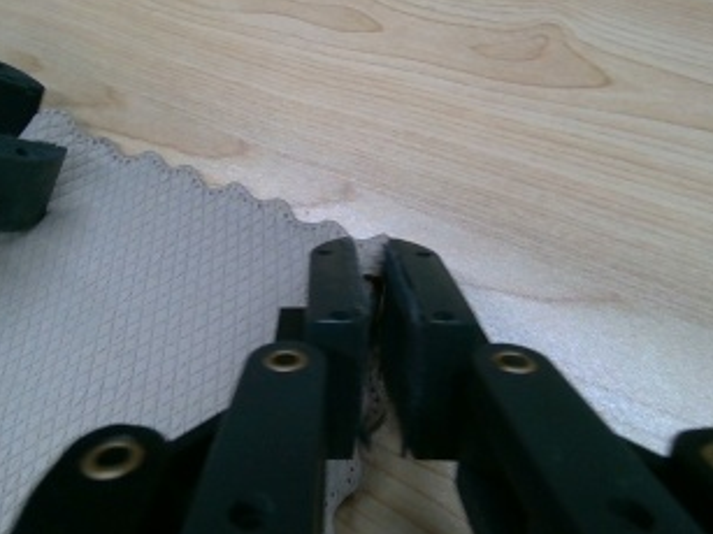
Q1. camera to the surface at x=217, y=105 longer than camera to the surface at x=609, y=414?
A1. Yes.

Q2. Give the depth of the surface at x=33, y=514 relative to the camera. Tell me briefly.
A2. The distance from the camera to the surface at x=33, y=514 is 46 mm.

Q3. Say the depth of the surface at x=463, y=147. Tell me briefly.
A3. From the viewpoint of this photo, the surface at x=463, y=147 is 133 mm away.

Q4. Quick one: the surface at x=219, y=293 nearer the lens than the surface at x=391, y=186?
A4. Yes.

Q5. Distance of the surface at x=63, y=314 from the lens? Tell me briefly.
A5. Measured from the camera, the surface at x=63, y=314 is 99 mm away.

